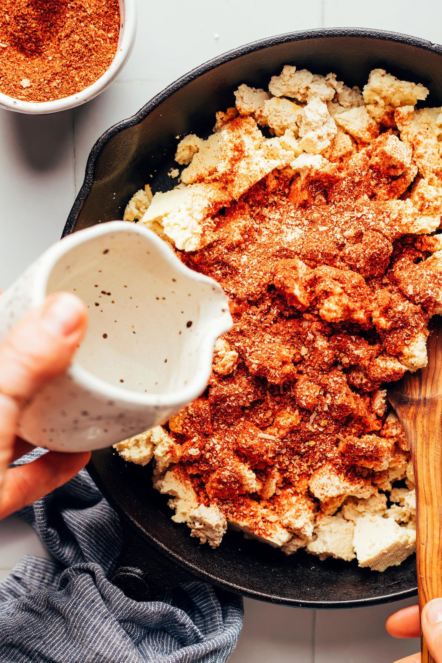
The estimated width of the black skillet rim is 242 mm.
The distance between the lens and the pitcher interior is 317 mm.
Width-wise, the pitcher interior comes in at 67 mm.
